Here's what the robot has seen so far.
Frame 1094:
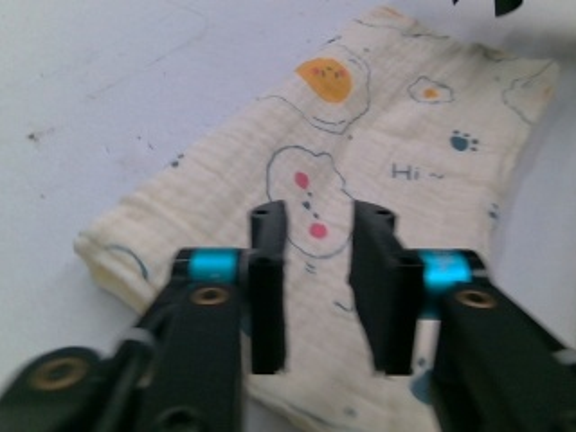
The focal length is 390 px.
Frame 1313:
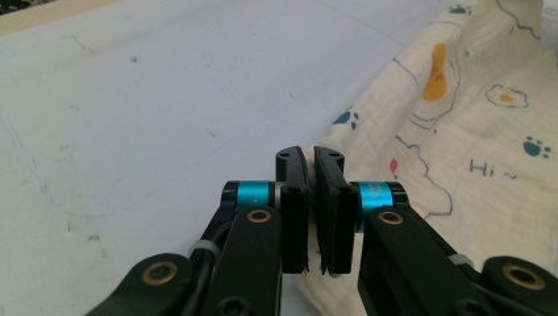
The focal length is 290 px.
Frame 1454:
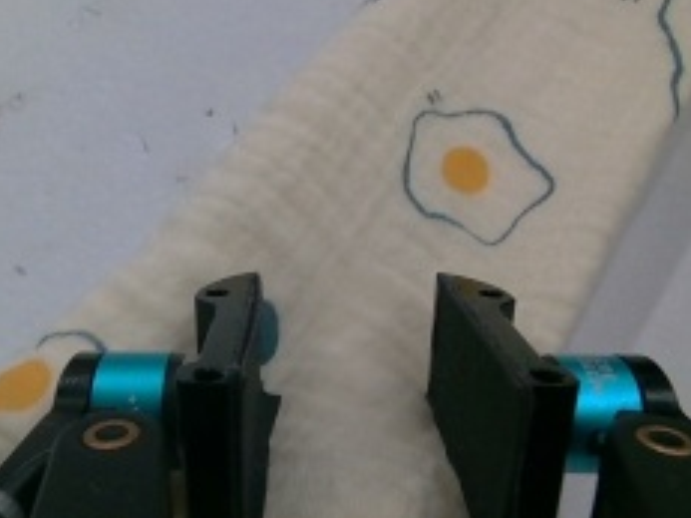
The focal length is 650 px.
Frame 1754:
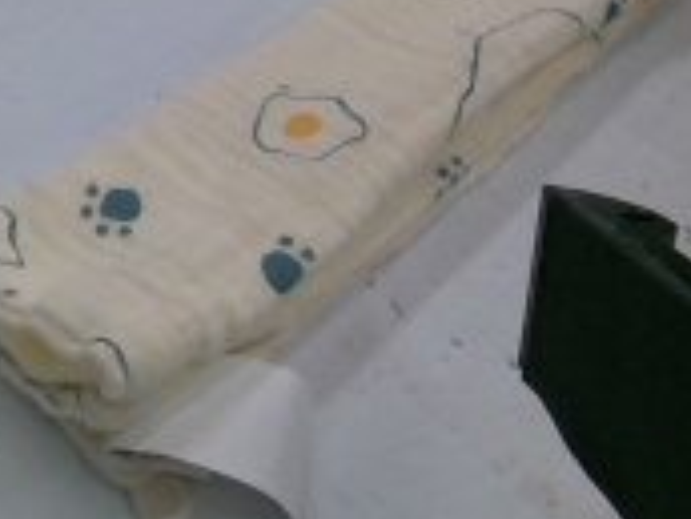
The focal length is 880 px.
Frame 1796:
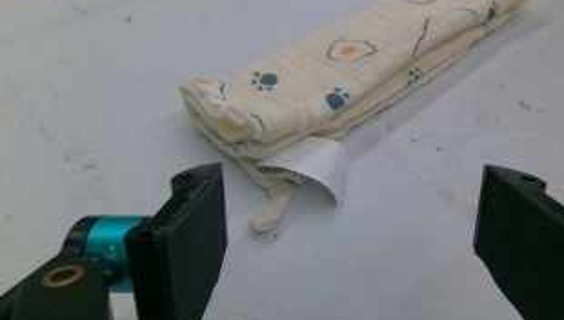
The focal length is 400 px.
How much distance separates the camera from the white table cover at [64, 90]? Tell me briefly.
The depth is 0.255 m.
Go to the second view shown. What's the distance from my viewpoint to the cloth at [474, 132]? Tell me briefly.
That's 0.196 m.
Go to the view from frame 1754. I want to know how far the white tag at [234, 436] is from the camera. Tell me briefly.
Its depth is about 0.181 m.
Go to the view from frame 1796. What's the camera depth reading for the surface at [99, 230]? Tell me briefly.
Somewhere near 0.080 m.
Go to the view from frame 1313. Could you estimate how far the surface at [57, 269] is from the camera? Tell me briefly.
Roughly 0.132 m.
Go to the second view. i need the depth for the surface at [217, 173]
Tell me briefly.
I'd estimate 0.168 m.
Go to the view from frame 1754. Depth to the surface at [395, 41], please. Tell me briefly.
That's 0.257 m.
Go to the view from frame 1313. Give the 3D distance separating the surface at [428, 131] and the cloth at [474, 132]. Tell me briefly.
They're about 0.034 m apart.
